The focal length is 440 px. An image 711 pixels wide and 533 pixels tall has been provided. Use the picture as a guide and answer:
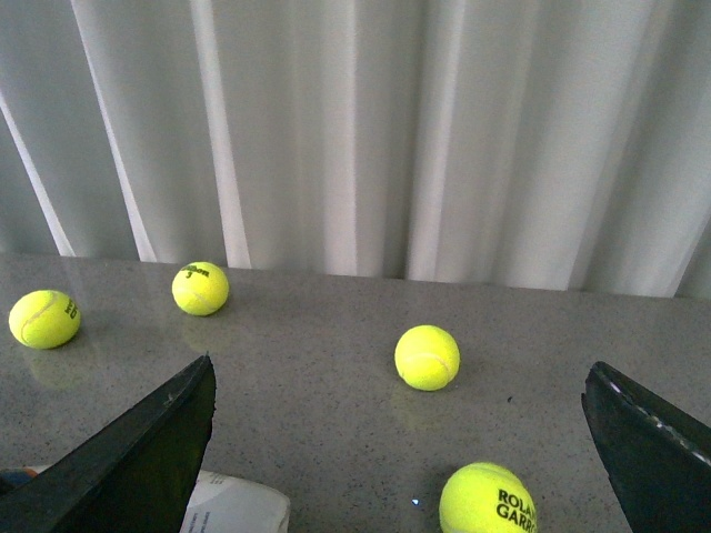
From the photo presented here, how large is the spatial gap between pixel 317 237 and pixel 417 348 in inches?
11.42

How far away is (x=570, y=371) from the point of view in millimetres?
502

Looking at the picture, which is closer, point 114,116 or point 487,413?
point 487,413

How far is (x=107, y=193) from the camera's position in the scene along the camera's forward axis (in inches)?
26.13

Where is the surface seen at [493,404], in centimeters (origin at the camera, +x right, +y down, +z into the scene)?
(14.2, 13.7, 45.5)

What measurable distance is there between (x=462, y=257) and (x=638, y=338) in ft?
0.814

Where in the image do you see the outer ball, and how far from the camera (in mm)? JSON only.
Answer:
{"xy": [44, 318], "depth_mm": 490}

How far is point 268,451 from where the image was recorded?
40.2 cm

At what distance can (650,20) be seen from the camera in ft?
1.581

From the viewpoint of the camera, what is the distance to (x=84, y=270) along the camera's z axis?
2.223 feet

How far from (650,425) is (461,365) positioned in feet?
1.446

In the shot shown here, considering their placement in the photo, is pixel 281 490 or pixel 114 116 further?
pixel 114 116

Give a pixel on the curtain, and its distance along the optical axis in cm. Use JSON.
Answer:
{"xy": [444, 133], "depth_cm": 55.1}

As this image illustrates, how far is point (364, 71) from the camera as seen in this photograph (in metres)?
0.522

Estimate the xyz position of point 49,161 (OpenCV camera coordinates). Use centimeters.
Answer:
(-43.5, -15.7, 62.1)

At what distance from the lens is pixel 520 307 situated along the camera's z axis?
61.5cm

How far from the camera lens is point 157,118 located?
59.0 centimetres

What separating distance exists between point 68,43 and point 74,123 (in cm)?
10.4

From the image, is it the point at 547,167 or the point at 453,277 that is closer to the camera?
the point at 547,167
